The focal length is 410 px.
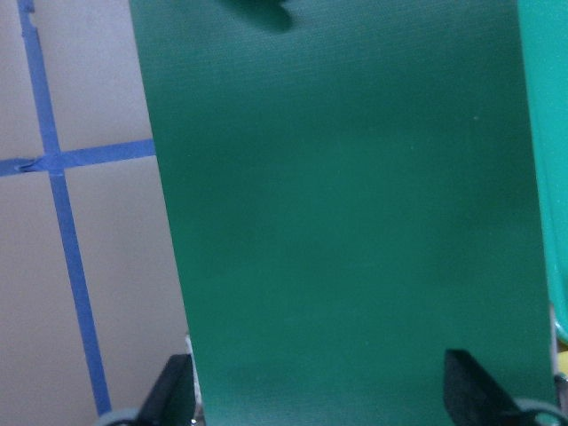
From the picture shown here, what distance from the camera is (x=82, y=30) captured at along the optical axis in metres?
0.241

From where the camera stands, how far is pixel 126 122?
244 mm

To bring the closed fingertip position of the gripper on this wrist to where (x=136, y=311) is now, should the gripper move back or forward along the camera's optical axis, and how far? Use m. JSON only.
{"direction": "forward", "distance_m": 0.096}

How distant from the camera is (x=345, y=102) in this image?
165 millimetres

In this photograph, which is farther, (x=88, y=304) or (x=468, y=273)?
(x=88, y=304)

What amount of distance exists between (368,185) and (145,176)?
0.143m

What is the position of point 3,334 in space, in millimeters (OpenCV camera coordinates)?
(-185, 80, 264)

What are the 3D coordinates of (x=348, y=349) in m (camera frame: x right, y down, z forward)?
(0.025, 0.059, 0.175)

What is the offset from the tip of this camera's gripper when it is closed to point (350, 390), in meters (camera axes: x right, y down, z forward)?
(0.015, 0.017, 0.017)

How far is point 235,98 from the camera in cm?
16.9

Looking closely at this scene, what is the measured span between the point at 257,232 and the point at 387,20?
0.099 metres

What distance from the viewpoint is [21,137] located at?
25.0 cm

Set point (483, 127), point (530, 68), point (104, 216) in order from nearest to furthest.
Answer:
point (483, 127)
point (530, 68)
point (104, 216)

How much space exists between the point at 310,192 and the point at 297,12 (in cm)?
7.2

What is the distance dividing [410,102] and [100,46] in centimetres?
18.5

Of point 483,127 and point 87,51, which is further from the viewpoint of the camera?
point 87,51

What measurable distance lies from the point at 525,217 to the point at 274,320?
4.36 inches

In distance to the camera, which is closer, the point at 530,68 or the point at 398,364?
the point at 398,364

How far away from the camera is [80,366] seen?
262mm

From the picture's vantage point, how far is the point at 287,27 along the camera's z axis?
16.4 centimetres

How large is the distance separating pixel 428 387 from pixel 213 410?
9.4cm

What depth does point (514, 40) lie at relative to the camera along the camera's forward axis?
15.7 centimetres

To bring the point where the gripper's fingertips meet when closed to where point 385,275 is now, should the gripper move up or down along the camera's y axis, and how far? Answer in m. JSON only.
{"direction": "up", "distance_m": 0.033}

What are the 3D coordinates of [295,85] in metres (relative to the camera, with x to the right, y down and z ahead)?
(0.002, -0.051, 0.166)

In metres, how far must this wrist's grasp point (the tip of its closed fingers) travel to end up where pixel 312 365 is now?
0.019

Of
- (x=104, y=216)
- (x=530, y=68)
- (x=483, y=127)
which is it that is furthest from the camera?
(x=104, y=216)

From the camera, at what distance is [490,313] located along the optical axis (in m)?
0.168
